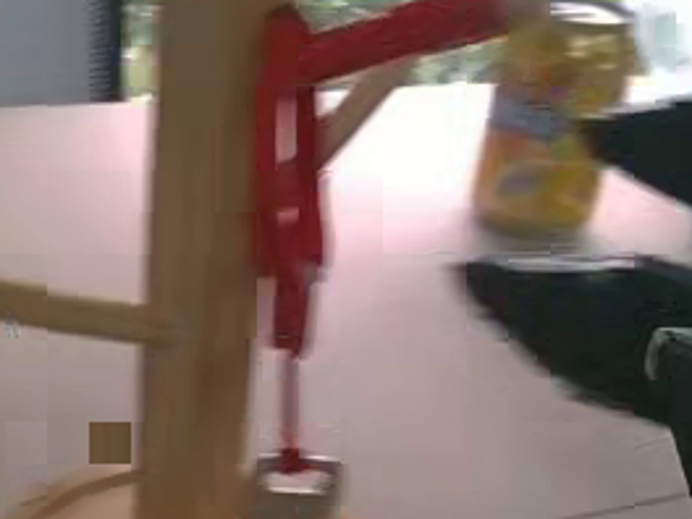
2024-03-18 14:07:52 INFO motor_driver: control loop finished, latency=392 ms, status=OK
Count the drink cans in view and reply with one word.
One

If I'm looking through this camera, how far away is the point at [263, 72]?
20 cm

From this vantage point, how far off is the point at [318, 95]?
20 cm

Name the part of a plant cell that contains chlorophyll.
Chlorophyll is found in the chloroplasts.

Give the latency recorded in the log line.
392 ms

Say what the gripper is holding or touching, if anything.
The gripper doesn't appear to be holding anything.

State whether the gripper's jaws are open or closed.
The gripper is open.

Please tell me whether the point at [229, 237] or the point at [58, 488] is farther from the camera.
The point at [58, 488]

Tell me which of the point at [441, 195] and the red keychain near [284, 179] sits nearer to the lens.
The red keychain near [284, 179]

